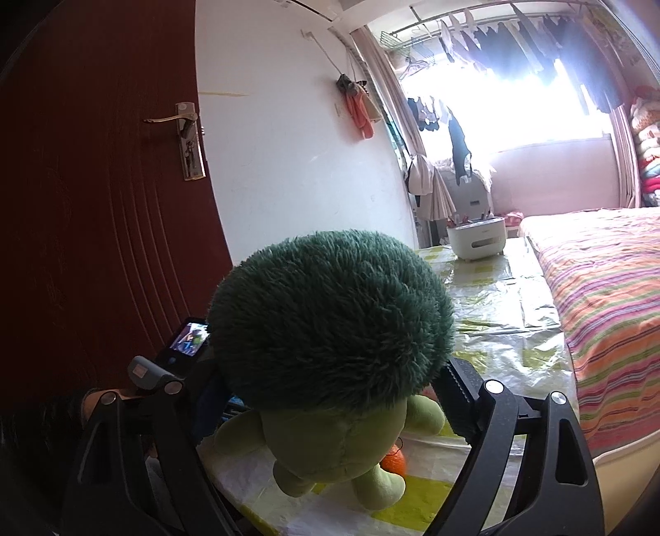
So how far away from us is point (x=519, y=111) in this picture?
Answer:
Its depth is about 168.7 cm.
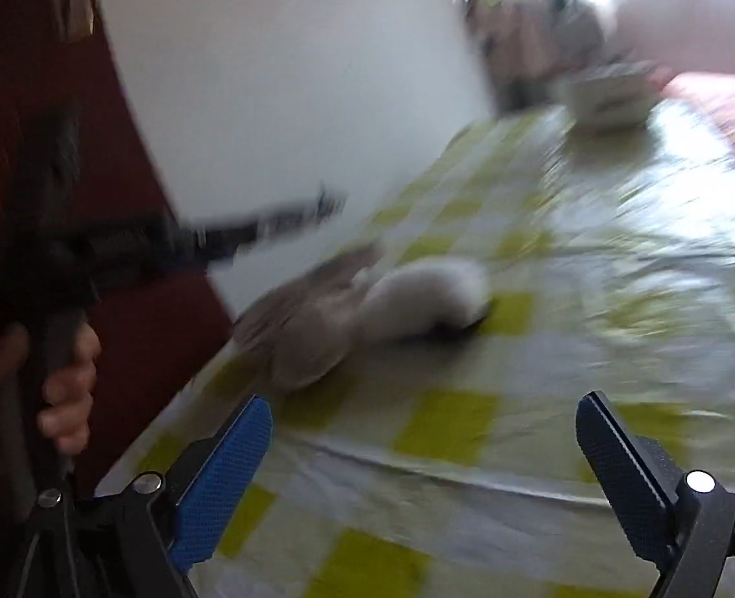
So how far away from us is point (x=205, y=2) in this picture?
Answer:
Its depth is about 53.5 cm.
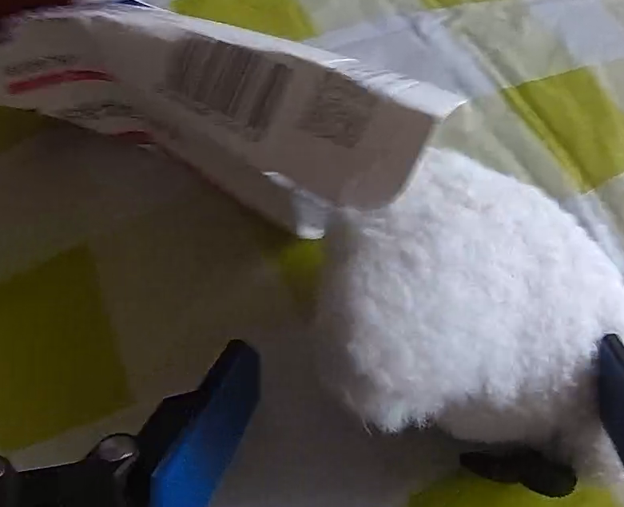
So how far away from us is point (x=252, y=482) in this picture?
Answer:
Its depth is about 11.7 cm.
